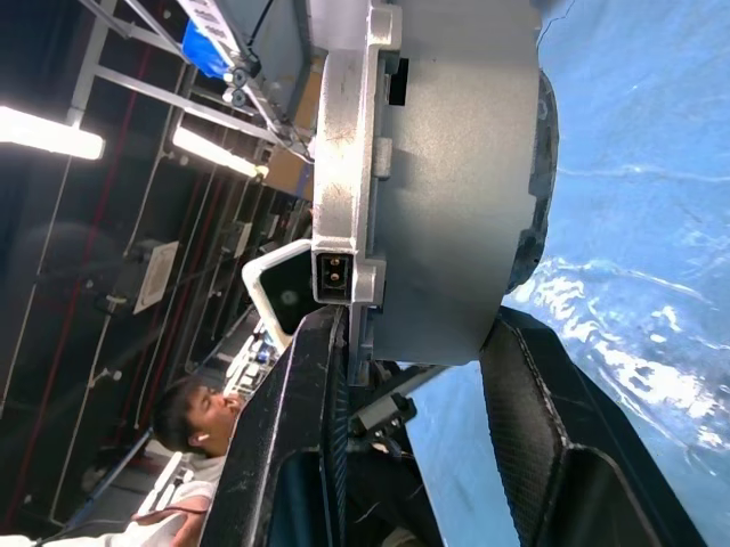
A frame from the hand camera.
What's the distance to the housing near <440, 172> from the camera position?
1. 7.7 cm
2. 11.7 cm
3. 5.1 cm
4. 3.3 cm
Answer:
1
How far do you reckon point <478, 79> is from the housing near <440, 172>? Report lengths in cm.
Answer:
1.7 cm
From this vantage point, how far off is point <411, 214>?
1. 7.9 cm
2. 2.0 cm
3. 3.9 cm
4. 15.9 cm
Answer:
1
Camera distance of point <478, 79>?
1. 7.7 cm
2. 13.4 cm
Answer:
1
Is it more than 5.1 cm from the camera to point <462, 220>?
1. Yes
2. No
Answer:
1
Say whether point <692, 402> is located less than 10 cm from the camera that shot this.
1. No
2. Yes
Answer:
1
